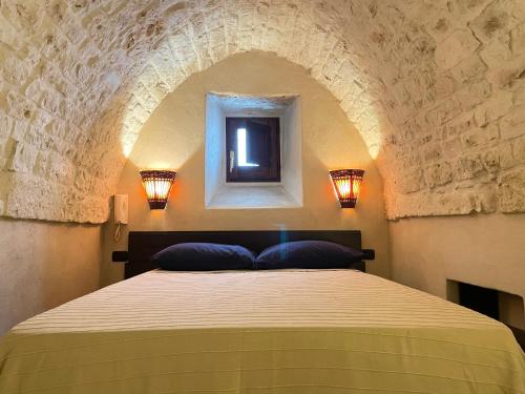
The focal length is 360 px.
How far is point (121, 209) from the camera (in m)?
2.85
